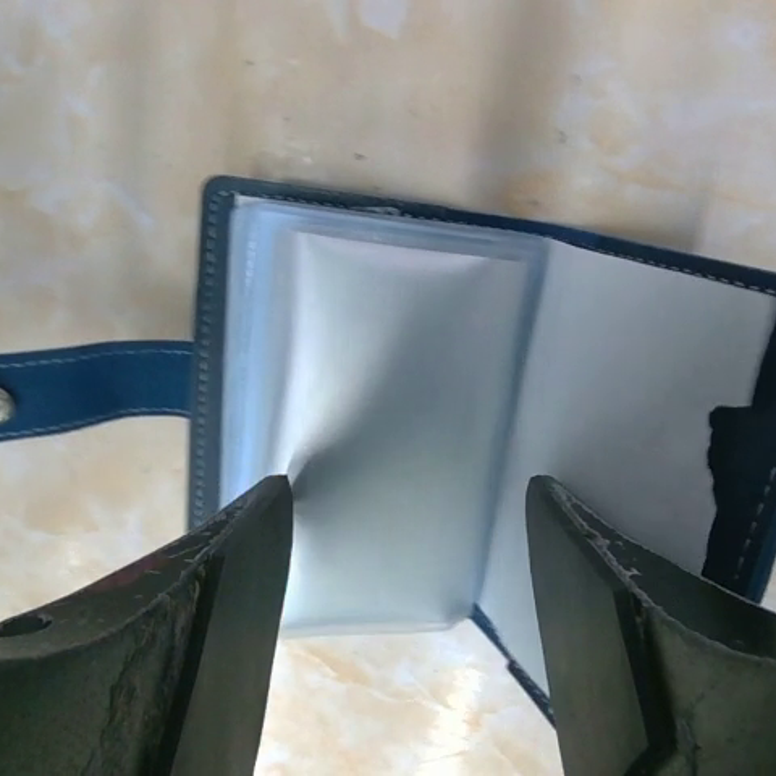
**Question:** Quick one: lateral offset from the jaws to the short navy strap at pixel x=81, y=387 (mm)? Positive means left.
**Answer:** +77

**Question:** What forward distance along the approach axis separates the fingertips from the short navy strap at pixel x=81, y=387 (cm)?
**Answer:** 2.7

